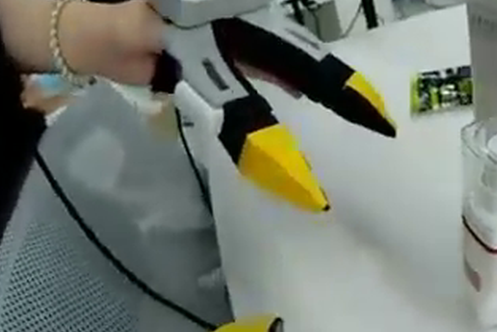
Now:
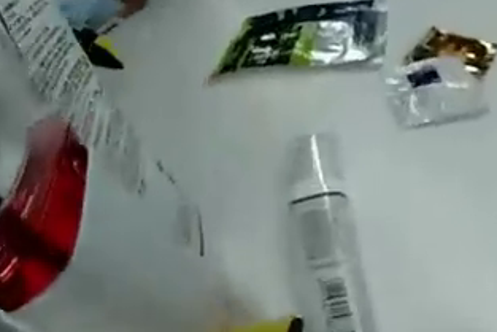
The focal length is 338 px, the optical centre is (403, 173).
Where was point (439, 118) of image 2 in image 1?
out of view
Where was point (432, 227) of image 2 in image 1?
out of view
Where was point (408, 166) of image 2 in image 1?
out of view
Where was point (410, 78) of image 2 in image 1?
out of view
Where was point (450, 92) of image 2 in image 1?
out of view
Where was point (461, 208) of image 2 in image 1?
out of view
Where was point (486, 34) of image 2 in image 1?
out of view
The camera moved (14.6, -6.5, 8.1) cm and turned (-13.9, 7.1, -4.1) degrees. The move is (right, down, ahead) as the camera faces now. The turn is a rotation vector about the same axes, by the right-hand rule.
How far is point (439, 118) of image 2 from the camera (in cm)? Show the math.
Same point in image 1: out of view, so can't triangulate
Depth ≈ 21.8 cm
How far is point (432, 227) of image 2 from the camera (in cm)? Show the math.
Same point in image 1: out of view, so can't triangulate
Depth ≈ 17.1 cm
